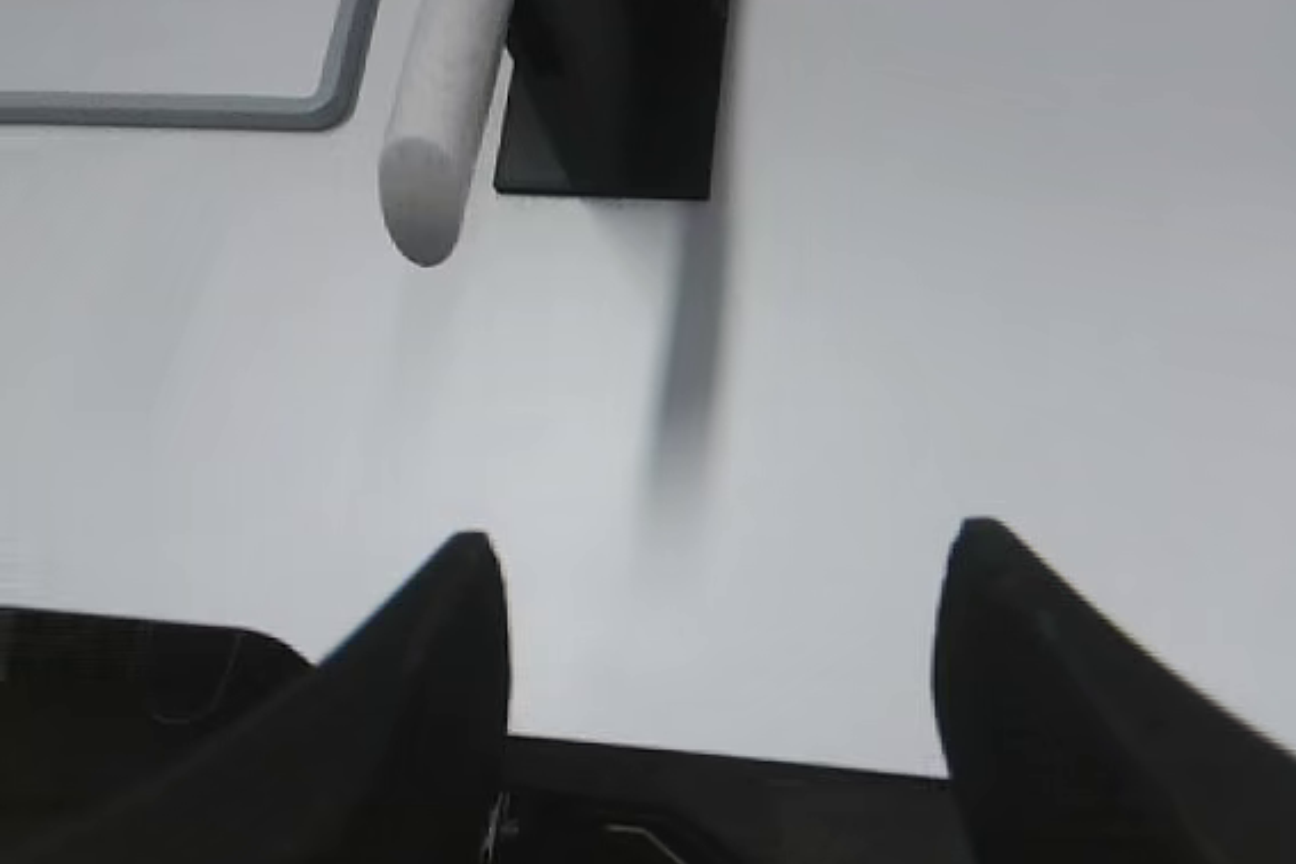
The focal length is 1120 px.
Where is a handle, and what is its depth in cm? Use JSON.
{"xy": [444, 94], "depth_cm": 24.5}
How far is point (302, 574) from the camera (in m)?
0.369
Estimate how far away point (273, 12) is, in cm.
44.0
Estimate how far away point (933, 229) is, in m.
0.388
